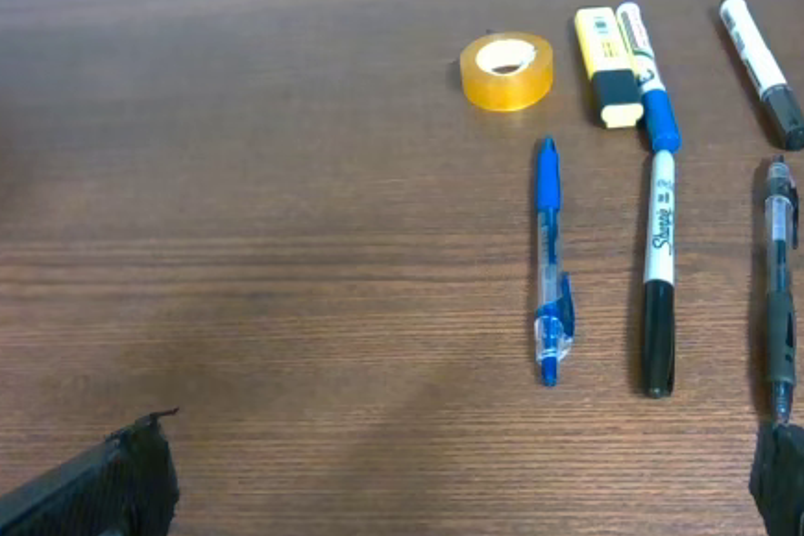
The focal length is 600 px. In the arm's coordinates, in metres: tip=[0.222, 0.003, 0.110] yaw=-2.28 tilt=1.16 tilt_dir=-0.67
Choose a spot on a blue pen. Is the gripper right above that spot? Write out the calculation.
Blue pen: pixel (555, 311)
Going straight down, the gripper lands: below the picture
Offset right in the picture ≈ 0.024 m
Offset up in the picture ≈ 0.102 m
Picture right, in the arm's axes = (cos(yaw), sin(yaw)) = (cos(-2.28), sin(-2.28)) = (-0.651, -0.759)
Picture up, in the arm's axes = (-sin(yaw), cos(yaw)) = (0.759, -0.651)
Move = offset right × picture right + offset up × picture up = 0.024 × (-0.651, -0.759) + 0.102 × (0.759, -0.651) = (0.062, -0.085) m
Goal = tip + move = (0.222, 0.003) + (0.062, -0.085) = (0.284, -0.082) m
Length of the move = √(0.062² + (-0.085)²) = 0.105 m
Lined up (within 0.02 m)? 0.105 ≥ 0.02, so no
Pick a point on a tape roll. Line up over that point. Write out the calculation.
Tape roll: pixel (505, 61)
Going straight down, the gripper lands: below the picture
Offset right in the picture ≈ 0.010 m
Offset up in the picture ≈ 0.274 m
Picture right, in the arm's axes = (cos(yaw), sin(yaw)) = (cos(-2.28), sin(-2.28)) = (-0.651, -0.759)
Picture up, in the arm's axes = (-sin(yaw), cos(yaw)) = (0.759, -0.651)
Move = offset right × picture right + offset up × picture up = 0.010 × (-0.651, -0.759) + 0.274 × (0.759, -0.651) = (0.201, -0.186) m
Goal = tip + move = (0.222, 0.003) + (0.201, -0.186) = (0.423, -0.183) m
Length of the move = √(0.201² + (-0.186)²) = 0.274 m
Lined up before the move (within 0.02 m)? 0.274 ≥ 0.02, so no
